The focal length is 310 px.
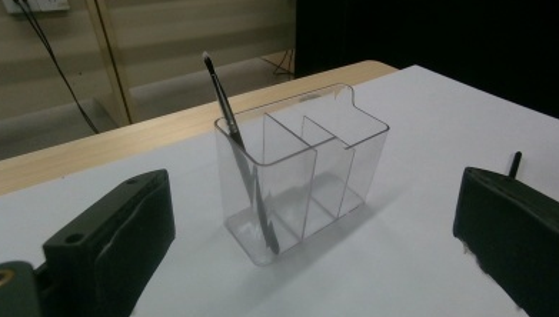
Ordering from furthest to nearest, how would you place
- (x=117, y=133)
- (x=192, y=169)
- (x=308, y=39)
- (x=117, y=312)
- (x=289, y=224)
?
(x=308, y=39) → (x=117, y=133) → (x=192, y=169) → (x=289, y=224) → (x=117, y=312)

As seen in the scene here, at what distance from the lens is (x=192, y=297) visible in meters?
0.216

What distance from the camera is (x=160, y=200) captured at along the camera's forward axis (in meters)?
0.083

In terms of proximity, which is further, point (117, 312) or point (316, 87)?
point (316, 87)

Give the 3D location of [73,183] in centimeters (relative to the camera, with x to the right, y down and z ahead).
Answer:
(-19.7, 2.4, 29.8)

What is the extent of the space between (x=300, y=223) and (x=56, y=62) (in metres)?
1.295

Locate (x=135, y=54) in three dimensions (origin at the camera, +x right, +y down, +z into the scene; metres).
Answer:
(-0.613, -0.441, 1.325)

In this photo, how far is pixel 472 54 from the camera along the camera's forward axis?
98.4cm

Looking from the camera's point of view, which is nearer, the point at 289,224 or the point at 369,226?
the point at 289,224

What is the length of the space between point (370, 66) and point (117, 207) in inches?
25.39

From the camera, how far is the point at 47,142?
1.359 metres

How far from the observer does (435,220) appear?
11.26 inches

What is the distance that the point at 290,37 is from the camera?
1850mm

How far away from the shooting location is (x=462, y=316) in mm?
215

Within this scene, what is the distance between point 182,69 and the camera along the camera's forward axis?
149.7 cm

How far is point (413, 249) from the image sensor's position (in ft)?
0.848

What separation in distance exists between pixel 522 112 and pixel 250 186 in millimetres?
483

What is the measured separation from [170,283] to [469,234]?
0.203 metres

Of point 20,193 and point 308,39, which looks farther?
point 308,39

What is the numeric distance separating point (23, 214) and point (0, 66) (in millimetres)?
1107

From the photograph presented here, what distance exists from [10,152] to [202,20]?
985 millimetres

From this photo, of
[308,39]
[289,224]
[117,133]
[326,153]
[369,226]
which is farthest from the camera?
[308,39]

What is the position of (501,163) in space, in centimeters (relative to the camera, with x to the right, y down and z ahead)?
(26.4, 0.6, 36.3)
